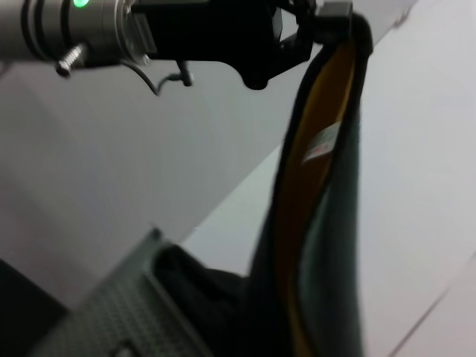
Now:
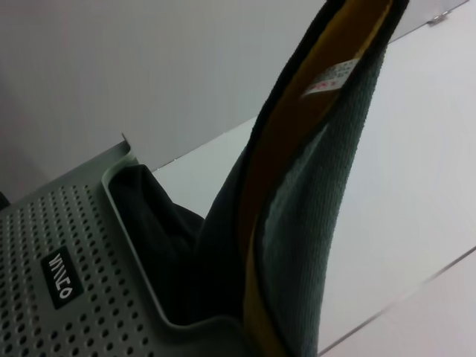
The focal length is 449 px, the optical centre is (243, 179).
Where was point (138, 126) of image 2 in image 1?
[159, 203]
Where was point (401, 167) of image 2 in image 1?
[408, 170]
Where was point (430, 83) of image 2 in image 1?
[410, 84]
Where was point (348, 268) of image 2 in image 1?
[387, 280]
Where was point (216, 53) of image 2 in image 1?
[209, 117]
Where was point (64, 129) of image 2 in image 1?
[96, 227]
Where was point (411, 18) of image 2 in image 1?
[376, 29]
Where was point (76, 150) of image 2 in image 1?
[111, 241]
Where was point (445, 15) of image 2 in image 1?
[406, 17]
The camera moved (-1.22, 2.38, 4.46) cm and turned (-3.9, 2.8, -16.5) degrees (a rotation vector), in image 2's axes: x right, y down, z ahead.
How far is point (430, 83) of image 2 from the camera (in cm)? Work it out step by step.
Match in image 1: (410, 84)
Lens distortion: small
With the camera's turn undone = (410, 84) rotated by (3.9, -2.8, 16.5) degrees = (412, 102)
Disparity in y = 102 - 83 = 19 px
Pixels from centre = 102 - 179 = -77 px
Depth = (focal length * move down - pixels from centre * move ahead) / disparity = (449 * 2.38 - (-77) * 4.46) / 19 = (1068.62 - (-343.42)) / 19 = 1412.04 / 19 = 74.3 cm
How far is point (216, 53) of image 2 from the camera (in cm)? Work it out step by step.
Match in image 1: (209, 117)
Lens distortion: small
With the camera's turn undone = (209, 117) rotated by (3.9, -2.8, 16.5) degrees = (210, 75)
Disparity in y = 75 - 53 = 22 px
Pixels from centre = 75 - 179 = -104 px
Depth = (focal length * move down - pixels from centre * move ahead) / disparity = (449 * 2.38 - (-104) * 4.46) / 22 = (1068.62 - (-463.84)) / 22 = 1532.46 / 22 = 69.7 cm
